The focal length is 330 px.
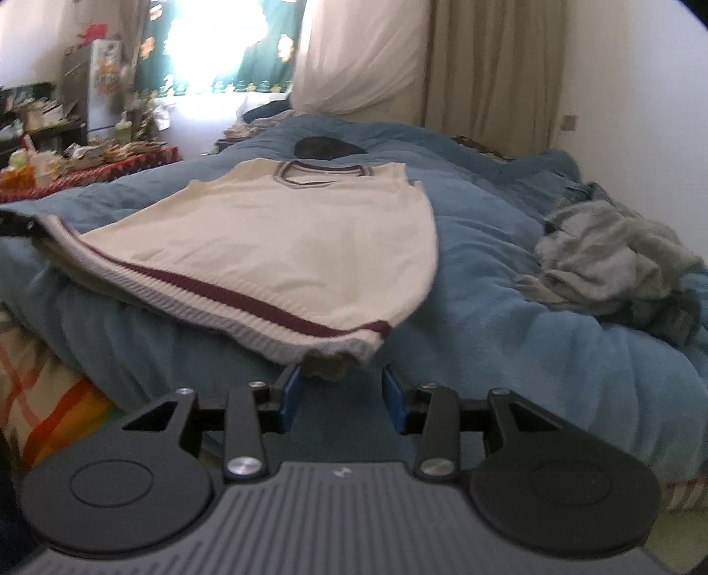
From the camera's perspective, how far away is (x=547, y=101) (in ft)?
4.522

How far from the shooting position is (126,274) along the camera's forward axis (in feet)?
0.656

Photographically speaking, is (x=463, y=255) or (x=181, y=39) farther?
(x=181, y=39)

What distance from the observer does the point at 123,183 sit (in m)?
0.530

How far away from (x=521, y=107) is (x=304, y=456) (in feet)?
6.613

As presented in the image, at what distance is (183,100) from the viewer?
1.995m

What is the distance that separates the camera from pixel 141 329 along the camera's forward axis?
19.1 centimetres

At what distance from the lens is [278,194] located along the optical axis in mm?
513

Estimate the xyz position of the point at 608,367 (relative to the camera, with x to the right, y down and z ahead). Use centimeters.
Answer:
(18.3, 5.3, 16.9)

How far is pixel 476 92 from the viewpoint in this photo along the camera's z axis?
152.2 centimetres

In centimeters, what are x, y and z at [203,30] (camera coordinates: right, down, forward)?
(-103.4, -190.3, 165.7)

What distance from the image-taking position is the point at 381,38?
4.921 ft

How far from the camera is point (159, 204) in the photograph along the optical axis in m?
0.459

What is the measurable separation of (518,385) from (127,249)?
0.356 meters

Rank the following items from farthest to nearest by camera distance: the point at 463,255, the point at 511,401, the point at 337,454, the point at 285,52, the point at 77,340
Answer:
the point at 285,52 > the point at 463,255 > the point at 77,340 > the point at 337,454 > the point at 511,401

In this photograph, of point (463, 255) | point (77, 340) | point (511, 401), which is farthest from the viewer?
point (463, 255)

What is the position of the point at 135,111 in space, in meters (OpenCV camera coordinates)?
(-1.796, -1.541, 2.072)

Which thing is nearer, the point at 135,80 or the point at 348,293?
the point at 348,293

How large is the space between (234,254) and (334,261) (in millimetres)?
84

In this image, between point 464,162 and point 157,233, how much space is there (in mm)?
1451

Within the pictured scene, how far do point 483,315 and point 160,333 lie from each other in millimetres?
223

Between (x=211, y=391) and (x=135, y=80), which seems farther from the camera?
(x=135, y=80)

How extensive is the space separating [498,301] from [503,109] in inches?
72.02
